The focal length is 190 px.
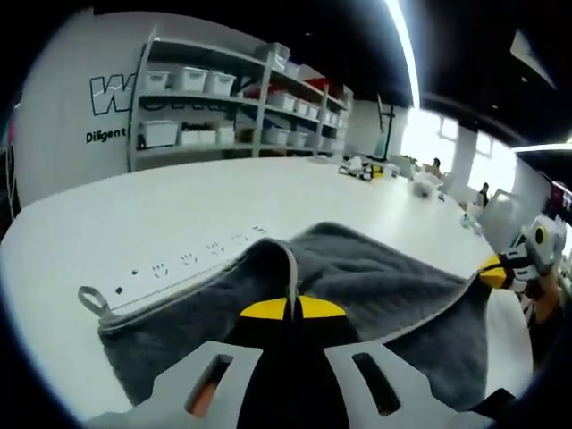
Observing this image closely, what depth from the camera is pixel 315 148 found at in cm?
335.6

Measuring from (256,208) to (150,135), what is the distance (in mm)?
1901

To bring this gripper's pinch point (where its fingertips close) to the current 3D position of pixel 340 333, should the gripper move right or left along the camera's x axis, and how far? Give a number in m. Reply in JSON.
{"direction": "right", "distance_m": 0.025}

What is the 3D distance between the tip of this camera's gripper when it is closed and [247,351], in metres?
0.066

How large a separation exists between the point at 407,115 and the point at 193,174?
580.4cm

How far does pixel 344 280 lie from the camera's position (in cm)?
19.5

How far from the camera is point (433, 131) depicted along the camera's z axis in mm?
3739

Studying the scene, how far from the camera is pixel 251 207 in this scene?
387mm

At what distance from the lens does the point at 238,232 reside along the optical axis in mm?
290

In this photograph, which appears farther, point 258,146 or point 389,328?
point 258,146

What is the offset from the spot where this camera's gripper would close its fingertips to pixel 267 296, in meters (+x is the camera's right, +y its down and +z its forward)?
(-0.018, 0.030, 0.048)

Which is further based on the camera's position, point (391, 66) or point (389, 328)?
point (391, 66)

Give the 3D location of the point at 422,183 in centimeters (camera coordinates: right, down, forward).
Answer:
(68.5, -15.5, 79.2)

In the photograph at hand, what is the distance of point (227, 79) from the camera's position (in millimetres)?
1591

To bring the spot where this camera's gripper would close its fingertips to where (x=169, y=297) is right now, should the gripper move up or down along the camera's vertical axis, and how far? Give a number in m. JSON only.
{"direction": "down", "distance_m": 0.026}

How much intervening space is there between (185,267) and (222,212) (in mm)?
165

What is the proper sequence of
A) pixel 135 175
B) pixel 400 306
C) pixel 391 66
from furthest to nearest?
pixel 391 66, pixel 135 175, pixel 400 306

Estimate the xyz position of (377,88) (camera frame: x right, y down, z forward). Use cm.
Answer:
(232.8, -330.9, 378.0)

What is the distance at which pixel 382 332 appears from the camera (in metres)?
0.143

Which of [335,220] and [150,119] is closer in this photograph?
[335,220]

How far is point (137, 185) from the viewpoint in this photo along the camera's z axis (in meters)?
0.414

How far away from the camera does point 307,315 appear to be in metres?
0.087

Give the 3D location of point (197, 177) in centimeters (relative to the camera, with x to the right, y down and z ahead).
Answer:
(-29.0, -11.4, 53.9)

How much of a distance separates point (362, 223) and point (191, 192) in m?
0.404

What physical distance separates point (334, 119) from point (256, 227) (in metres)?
3.946

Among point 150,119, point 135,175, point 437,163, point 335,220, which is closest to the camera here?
point 335,220

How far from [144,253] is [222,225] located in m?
0.139
